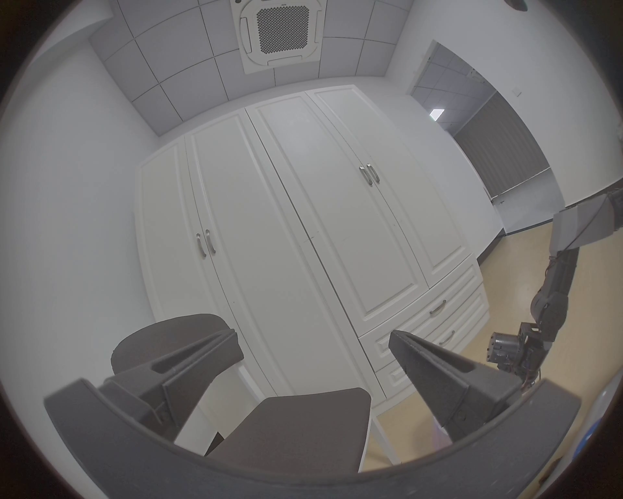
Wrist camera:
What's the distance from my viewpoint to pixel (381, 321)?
About 626 mm
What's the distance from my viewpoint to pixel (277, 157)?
About 724 mm
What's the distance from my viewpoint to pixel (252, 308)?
About 605 mm
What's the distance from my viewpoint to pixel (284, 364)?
About 575 mm
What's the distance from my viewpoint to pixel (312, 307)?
About 621 mm
